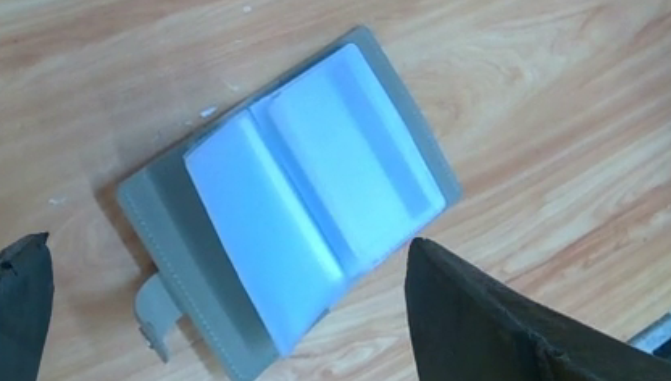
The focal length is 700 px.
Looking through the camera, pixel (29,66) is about 11 inches away.
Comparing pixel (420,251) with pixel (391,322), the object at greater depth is pixel (391,322).
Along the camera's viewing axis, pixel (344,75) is 13 inches out.
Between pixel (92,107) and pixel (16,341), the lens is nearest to pixel (16,341).
